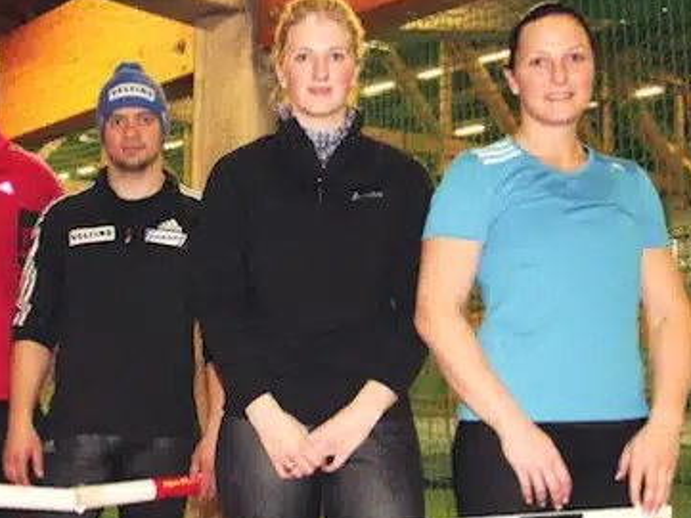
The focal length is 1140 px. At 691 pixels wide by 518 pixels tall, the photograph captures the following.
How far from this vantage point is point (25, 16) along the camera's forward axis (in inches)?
352

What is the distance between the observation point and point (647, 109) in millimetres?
10084

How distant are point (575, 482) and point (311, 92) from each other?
0.82 m

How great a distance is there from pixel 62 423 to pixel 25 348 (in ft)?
0.63

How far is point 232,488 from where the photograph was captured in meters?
1.97

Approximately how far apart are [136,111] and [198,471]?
86cm

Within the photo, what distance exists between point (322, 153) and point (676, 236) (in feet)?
21.5

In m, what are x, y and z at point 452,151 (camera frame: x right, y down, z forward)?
(0.81, -0.81, 8.73)

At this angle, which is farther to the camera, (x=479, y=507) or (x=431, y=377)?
(x=431, y=377)

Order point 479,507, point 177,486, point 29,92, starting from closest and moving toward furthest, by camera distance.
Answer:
1. point 479,507
2. point 177,486
3. point 29,92

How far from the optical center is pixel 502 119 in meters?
9.04

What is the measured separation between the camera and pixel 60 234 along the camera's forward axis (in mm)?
2601

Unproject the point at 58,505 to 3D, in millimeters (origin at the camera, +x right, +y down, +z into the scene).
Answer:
(-538, 464, 2095)

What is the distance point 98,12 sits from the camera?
7872mm

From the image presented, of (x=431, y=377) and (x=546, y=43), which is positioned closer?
(x=546, y=43)

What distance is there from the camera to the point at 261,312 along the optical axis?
1998mm

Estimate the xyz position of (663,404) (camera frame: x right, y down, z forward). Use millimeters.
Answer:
(535, 246, 1975)

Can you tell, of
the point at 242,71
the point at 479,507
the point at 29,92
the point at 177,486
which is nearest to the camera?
the point at 479,507

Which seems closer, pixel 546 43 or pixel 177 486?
pixel 546 43

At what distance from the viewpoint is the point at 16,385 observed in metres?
2.57

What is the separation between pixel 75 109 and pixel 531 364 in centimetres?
669

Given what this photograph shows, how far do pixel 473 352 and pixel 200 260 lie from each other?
0.51m

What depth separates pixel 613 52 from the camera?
7.17 meters
